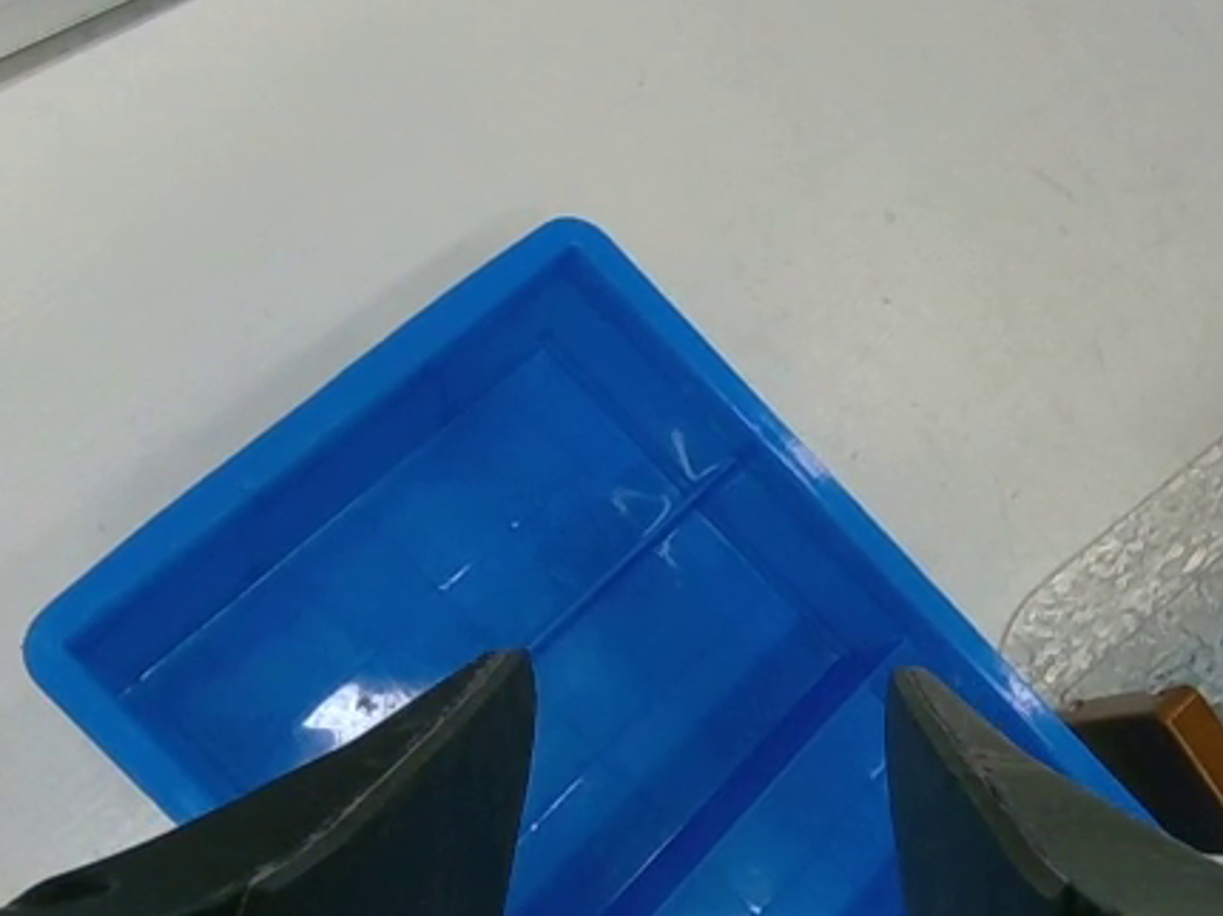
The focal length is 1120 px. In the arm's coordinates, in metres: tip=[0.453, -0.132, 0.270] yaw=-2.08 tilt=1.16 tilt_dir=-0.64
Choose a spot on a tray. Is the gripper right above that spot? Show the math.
Tray: pixel (541, 473)
Spot straight below the gripper: (527, 783)
Error right in the image ≈ -0.002 m
Error up in the image ≈ 0.110 m
Image right, in the arm's axes = (cos(yaw), sin(yaw)) = (cos(-2.08), sin(-2.08)) = (-0.487, -0.873)
Image up, in the arm's axes = (-sin(yaw), cos(yaw)) = (0.873, -0.487)
Move = error right × image right + error up × image up = -0.002 × (-0.487, -0.873) + 0.110 × (0.873, -0.487) = (0.097, -0.052) m
Goal = tip + move = (0.453, -0.132) + (0.097, -0.052) = (0.550, -0.184) m
Distance to move = √(0.097² + (-0.052)²) = 0.110 m
Lined up (within 0.02 m)? 0.110 ≥ 0.02, so no
